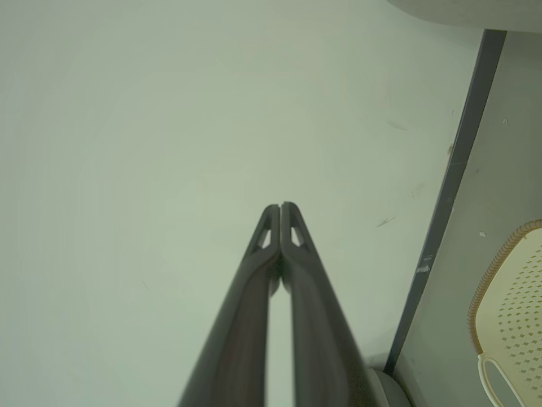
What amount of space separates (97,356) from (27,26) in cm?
96.6

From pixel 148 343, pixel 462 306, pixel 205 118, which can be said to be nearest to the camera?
pixel 205 118

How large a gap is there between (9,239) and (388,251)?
94.4 centimetres

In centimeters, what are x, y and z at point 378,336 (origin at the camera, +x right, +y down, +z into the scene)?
(41.4, 51.1, 107.2)

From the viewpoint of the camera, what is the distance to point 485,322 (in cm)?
46.3

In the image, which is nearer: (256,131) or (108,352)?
(256,131)

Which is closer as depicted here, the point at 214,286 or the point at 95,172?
the point at 95,172

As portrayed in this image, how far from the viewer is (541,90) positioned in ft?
1.471

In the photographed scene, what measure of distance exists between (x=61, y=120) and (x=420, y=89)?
2.177 ft

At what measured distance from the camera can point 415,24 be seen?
45.8cm

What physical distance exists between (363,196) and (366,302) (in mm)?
441

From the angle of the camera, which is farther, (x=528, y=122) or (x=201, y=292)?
(x=201, y=292)

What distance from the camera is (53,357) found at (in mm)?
881

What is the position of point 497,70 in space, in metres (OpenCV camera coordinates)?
(0.432, -0.252, 0.519)

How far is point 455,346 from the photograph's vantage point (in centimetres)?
75.6

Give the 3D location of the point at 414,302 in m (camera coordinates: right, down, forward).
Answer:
(0.485, 0.334, 0.942)

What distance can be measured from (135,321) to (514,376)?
89.4 cm

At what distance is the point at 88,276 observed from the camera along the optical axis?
2.312ft

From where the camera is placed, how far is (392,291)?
906 millimetres

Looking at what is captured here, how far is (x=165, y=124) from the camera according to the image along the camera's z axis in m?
0.514

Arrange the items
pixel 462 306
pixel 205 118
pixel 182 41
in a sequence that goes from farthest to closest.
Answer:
pixel 462 306, pixel 205 118, pixel 182 41

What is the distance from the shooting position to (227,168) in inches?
22.93

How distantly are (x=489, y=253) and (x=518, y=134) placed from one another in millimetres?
257
